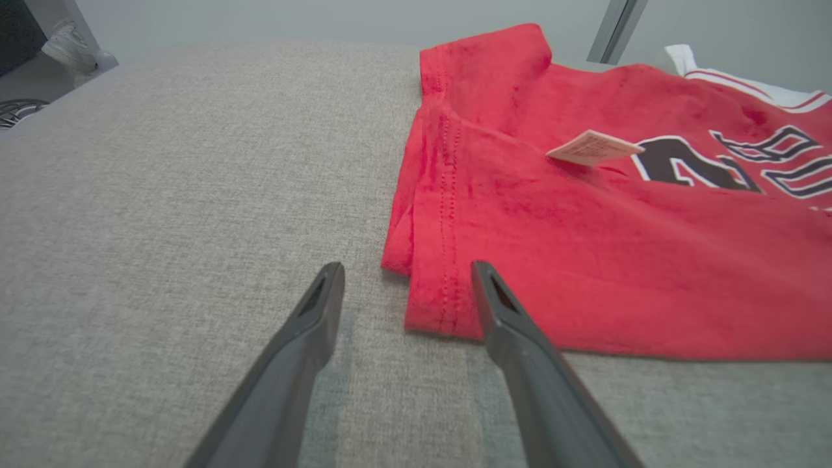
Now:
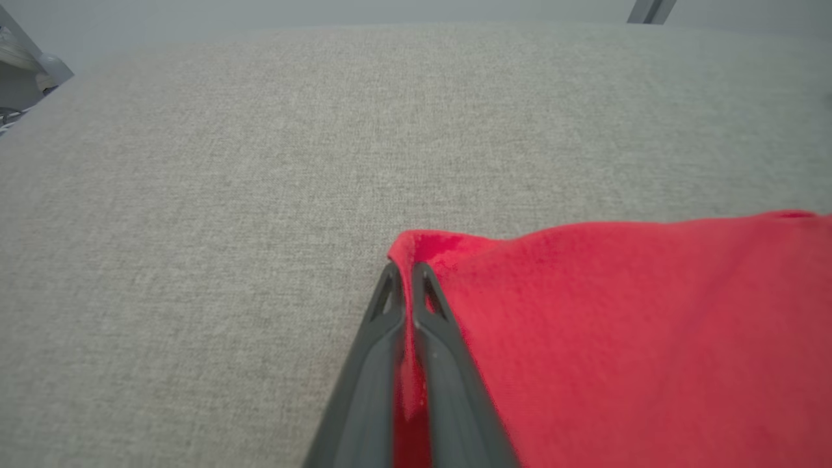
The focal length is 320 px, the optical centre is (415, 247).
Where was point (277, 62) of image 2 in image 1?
[316, 49]
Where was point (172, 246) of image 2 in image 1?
[248, 117]
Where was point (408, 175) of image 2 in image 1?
[397, 99]
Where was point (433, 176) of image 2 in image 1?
[413, 101]
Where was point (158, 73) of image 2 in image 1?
[229, 48]
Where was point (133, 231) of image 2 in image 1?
[221, 110]
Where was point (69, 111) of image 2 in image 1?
[162, 61]
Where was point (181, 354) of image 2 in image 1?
[255, 156]
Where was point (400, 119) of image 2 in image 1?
[395, 78]
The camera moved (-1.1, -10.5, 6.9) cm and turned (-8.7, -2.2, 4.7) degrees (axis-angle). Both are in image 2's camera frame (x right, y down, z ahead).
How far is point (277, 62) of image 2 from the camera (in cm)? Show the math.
Match in image 1: (316, 49)
Lens distortion: small
With the camera's turn undone = (316, 49) rotated by (8.7, 2.2, -4.7) degrees = (299, -13)
Parallax in y = -13 - 62 = -75 px
Pixels from centre = -13 - 247 = -260 px
Depth = (focal length * move down - pixels from centre * move ahead) / parallax = (320 * (-10.5) - (-260) * 6.9) / (-75) = (-3360 - (-1794)) / (-75) = -1566 / (-75) = 20.9 cm
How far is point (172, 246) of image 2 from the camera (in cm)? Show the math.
Match in image 1: (248, 117)
Lens distortion: small
With the camera's turn undone = (248, 117) rotated by (8.7, 2.2, -4.7) degrees = (239, 75)
Parallax in y = 75 - 246 = -171 px
Pixels from centre = 75 - 247 = -172 px
Depth = (focal length * move down - pixels from centre * move ahead) / parallax = (320 * (-10.5) - (-172) * 6.9) / (-171) = (-3360 - (-1186.8)) / (-171) = -2173.2 / (-171) = 12.7 cm
